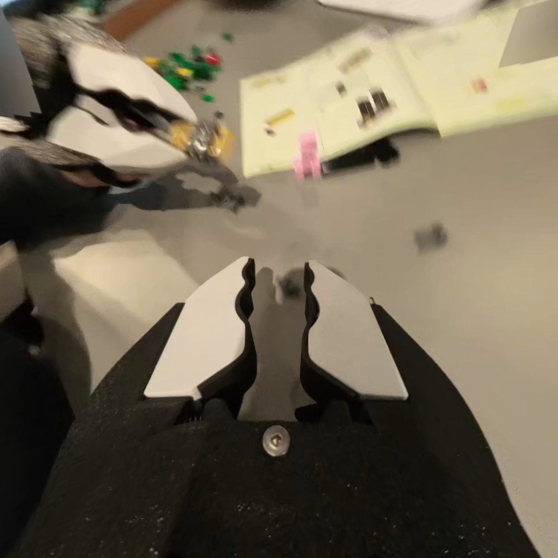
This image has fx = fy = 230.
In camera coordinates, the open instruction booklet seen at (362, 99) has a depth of 0.236 meters.
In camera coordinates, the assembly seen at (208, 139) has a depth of 0.135 meters.
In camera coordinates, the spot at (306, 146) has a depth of 0.199 meters.
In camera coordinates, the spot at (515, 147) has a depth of 0.196 meters.
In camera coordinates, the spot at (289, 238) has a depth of 0.205 meters.
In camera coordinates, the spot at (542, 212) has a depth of 0.171 meters.
